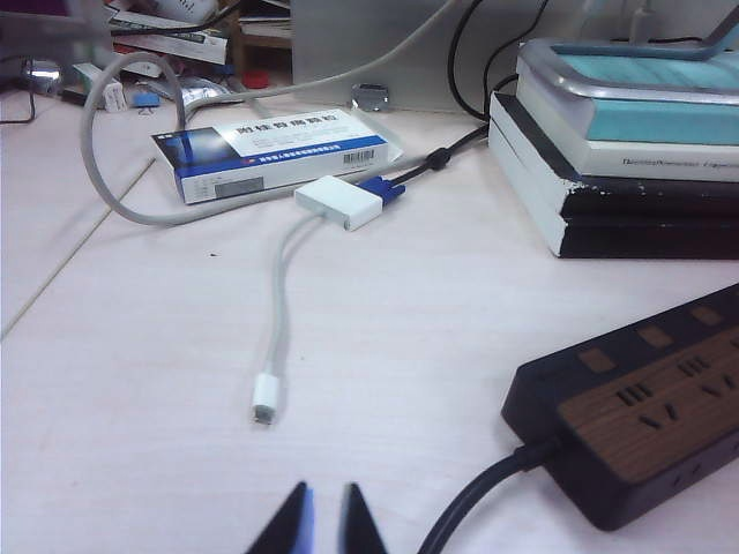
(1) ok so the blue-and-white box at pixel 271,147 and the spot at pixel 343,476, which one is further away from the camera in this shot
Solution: The blue-and-white box at pixel 271,147.
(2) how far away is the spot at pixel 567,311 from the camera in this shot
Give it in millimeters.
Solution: It's about 335 mm away.
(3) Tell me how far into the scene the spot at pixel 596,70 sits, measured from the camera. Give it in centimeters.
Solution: The depth is 44.0 cm.
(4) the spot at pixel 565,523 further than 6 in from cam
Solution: Yes.
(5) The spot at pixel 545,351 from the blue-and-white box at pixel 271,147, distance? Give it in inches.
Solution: approx 11.5 in
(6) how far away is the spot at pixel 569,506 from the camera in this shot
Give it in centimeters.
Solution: Roughly 22.7 cm from the viewpoint.
